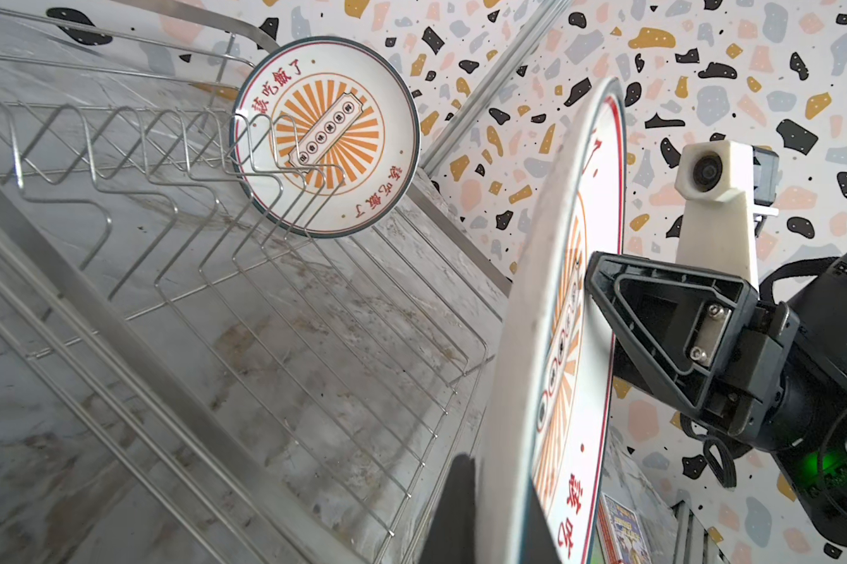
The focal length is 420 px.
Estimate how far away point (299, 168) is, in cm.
41.4
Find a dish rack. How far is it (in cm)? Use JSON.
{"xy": [270, 362], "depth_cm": 31.8}
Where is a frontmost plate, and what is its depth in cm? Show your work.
Pixel: (325, 126)
Endpoints: (284, 46), (366, 226)
Apparent size = sqrt((366 - 284)**2 + (226 - 46)**2) = 198 px
Actual size ~ 18.0 cm
Depth = focal length * actual size / apparent size = 420 * 18.0 / 198 = 38.2 cm
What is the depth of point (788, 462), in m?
0.26
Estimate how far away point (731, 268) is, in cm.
22.8
